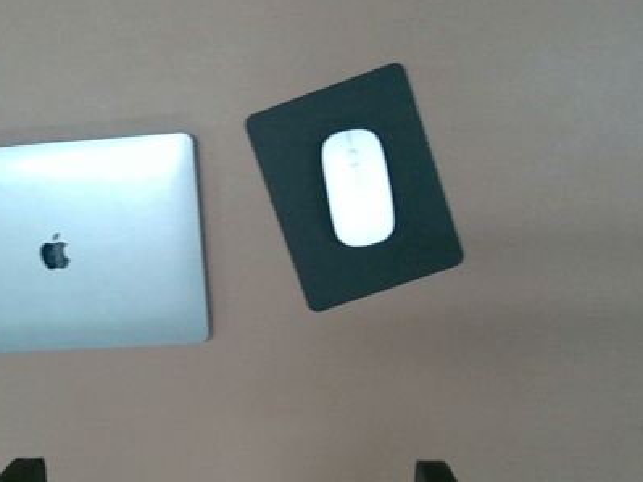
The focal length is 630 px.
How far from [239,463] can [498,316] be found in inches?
12.32

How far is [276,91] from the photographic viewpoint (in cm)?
61.3

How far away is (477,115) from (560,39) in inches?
4.04

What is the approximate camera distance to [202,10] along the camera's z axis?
0.600m

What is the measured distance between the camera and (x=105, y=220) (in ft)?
2.004

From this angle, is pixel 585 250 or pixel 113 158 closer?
pixel 113 158

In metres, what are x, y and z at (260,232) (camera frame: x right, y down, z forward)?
(-0.063, -0.008, 0.630)

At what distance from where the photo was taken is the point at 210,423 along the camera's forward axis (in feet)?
2.142

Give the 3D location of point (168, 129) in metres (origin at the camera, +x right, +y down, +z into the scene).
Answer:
(-0.153, -0.110, 0.613)

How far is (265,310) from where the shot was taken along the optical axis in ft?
2.099

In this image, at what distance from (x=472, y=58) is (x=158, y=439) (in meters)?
0.503

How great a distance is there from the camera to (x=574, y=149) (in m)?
0.631

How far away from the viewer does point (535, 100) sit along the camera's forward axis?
624mm

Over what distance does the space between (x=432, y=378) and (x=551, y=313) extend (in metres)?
0.137

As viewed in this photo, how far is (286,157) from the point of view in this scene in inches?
24.42

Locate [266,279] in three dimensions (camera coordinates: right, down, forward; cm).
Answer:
(-5.7, 4.0, 63.6)

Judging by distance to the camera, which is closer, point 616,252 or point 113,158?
point 113,158

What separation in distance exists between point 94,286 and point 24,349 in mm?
104

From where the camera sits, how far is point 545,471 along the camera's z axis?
2.211 ft

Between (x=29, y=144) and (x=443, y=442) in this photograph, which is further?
(x=443, y=442)

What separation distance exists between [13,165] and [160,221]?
15.8 centimetres
